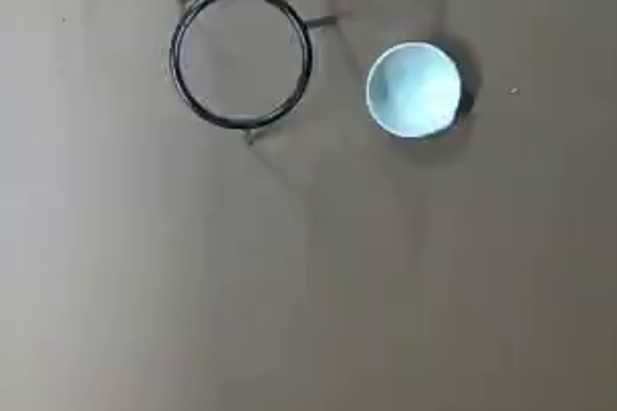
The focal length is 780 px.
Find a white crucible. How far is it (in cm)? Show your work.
Pixel: (416, 87)
Endpoints: (365, 89), (462, 89)
Apparent size = 462 - 365 = 97 px
Physical size ~ 6.8 cm
Depth = focal length * physical size / apparent size = 780 * 6.8 / 97 = 54.7 cm
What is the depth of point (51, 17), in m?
0.57
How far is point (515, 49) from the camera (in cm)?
56.4
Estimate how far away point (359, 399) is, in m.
0.62
